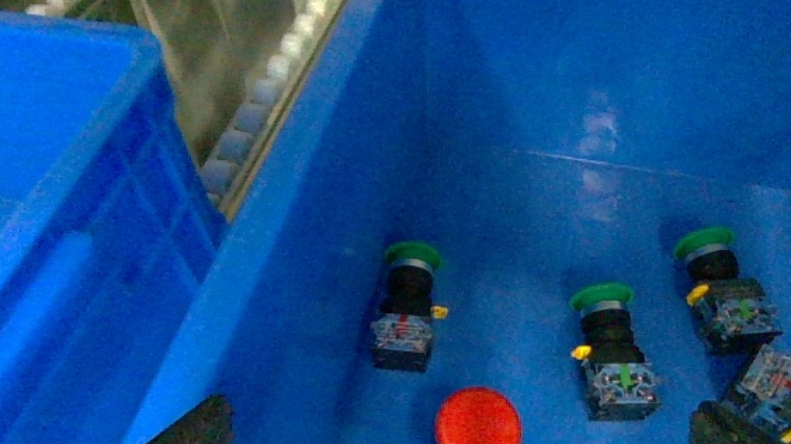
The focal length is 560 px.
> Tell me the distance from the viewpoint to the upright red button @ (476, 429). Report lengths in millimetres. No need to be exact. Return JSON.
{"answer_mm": 256}
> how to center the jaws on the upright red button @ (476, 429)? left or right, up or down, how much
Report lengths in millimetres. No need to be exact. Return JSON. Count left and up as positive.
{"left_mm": -24, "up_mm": -113}
